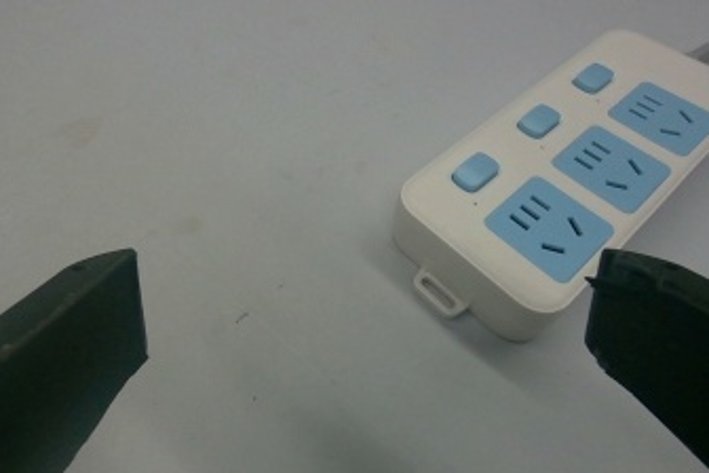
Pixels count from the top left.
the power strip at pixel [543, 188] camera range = 0.171 meters
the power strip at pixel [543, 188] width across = 0.070 meters
